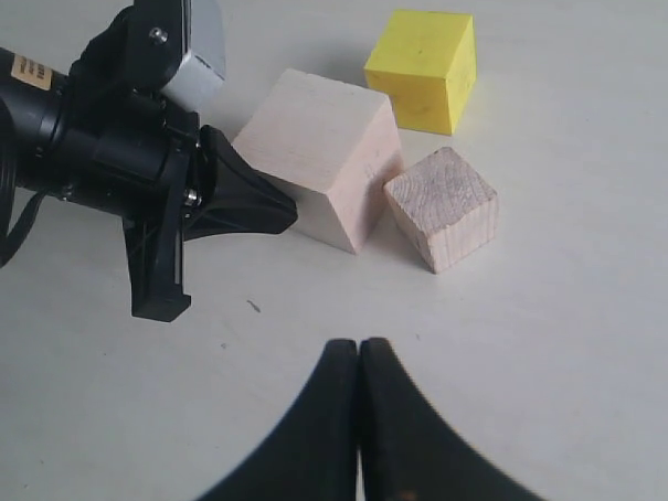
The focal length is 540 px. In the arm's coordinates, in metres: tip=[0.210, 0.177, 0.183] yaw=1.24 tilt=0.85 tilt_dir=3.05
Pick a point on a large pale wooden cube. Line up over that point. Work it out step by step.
Large pale wooden cube: pixel (321, 150)
Going straight down, the gripper lands at: (444, 453)
Gap right in the image ~ -0.055 m
Gap up in the image ~ 0.162 m
Image right, in the arm's axes = (cos(yaw), sin(yaw)) = (cos(1.24), sin(1.24)) = (0.325, 0.946)
Image up, in the arm's axes = (-sin(yaw), cos(yaw)) = (-0.946, 0.325)
Move = gap right * image right + gap up * image up = -0.055 * (0.325, 0.946) + 0.162 * (-0.946, 0.325) = (-0.171, 0.001) m
Target = tip + move = (0.210, 0.177) + (-0.171, 0.001) = (0.039, 0.178) m
Length of the move = sqrt((-0.171)**2 + 0.001**2) = 0.171 m
Already lined up (within 0.02 m)? 0.171 >= 0.02, so no
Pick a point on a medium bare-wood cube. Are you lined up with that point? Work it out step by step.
Medium bare-wood cube: pixel (445, 206)
Going straight down, the gripper lands at: (444, 453)
Gap right in the image ~ 0.013 m
Gap up in the image ~ 0.130 m
Image right, in the arm's axes = (cos(yaw), sin(yaw)) = (cos(1.24), sin(1.24)) = (0.325, 0.946)
Image up, in the arm's axes = (-sin(yaw), cos(yaw)) = (-0.946, 0.325)
Move = gap right * image right + gap up * image up = 0.013 * (0.325, 0.946) + 0.130 * (-0.946, 0.325) = (-0.119, 0.055) m
Target = tip + move = (0.210, 0.177) + (-0.119, 0.055) = (0.091, 0.232) m
Length of the move = sqrt((-0.119)**2 + 0.055**2) = 0.131 m
Lined up (within 0.02 m)? 0.131 >= 0.02, so no
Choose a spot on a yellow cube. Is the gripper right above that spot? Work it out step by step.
Yellow cube: pixel (424, 66)
Going straight down, the gripper lands at: (444, 453)
Gap right in the image ~ 0.007 m (as if seen from straight overhead; perspective puts the point's pixel left of the landing spot)
Gap up in the image ~ 0.236 m
Image right, in the arm's axes = (cos(yaw), sin(yaw)) = (cos(1.24), sin(1.24)) = (0.325, 0.946)
Image up, in the arm's axes = (-sin(yaw), cos(yaw)) = (-0.946, 0.325)
Move = gap right * image right + gap up * image up = 0.007 * (0.325, 0.946) + 0.236 * (-0.946, 0.325) = (-0.221, 0.083) m
Target = tip + move = (0.210, 0.177) + (-0.221, 0.083) = (-0.011, 0.260) m
Length of the move = sqrt((-0.221)**2 + 0.083**2) = 0.236 m
Lined up (within 0.02 m)? 0.236 >= 0.02, so no
